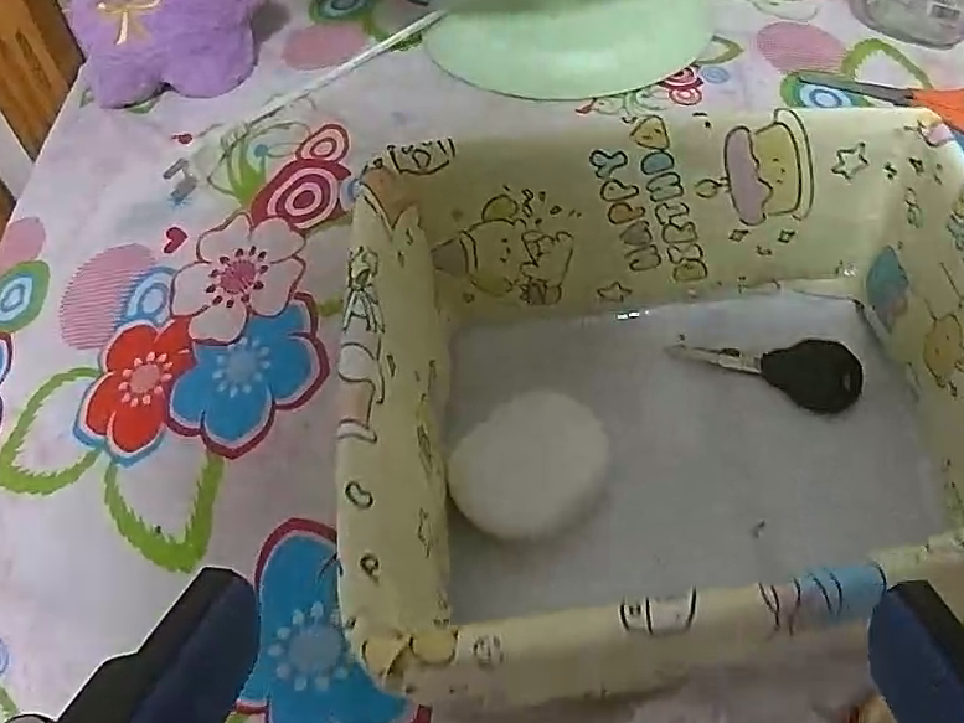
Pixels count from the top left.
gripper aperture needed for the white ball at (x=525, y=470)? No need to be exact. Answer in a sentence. A grasp on the white ball at (x=525, y=470) requires a jaw opening of about 5 centimetres.
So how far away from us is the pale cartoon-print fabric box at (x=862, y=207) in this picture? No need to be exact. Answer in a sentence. From the viewpoint of this photo, the pale cartoon-print fabric box at (x=862, y=207) is 26 centimetres away.
